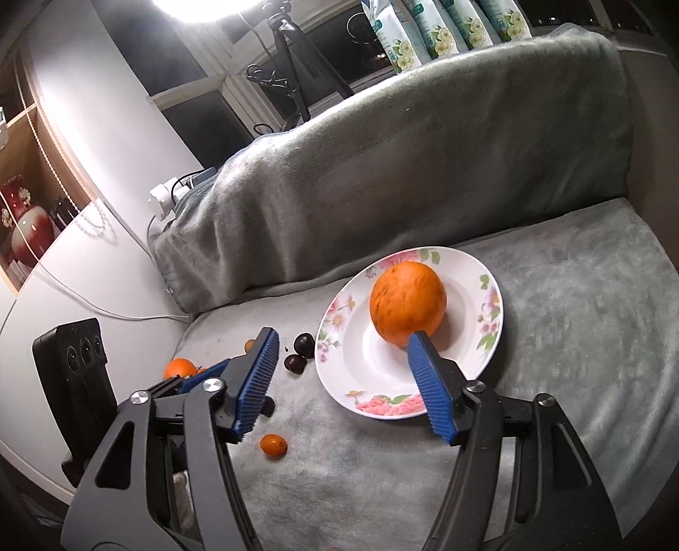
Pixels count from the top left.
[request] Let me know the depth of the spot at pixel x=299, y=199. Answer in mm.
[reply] 286 millimetres.
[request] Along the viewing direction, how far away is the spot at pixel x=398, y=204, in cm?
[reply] 27.4 centimetres.
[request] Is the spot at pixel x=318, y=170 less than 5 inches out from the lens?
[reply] No.
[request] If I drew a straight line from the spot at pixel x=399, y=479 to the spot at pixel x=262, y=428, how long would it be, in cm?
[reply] 16.7 centimetres.
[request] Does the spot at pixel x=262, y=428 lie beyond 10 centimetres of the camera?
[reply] Yes.
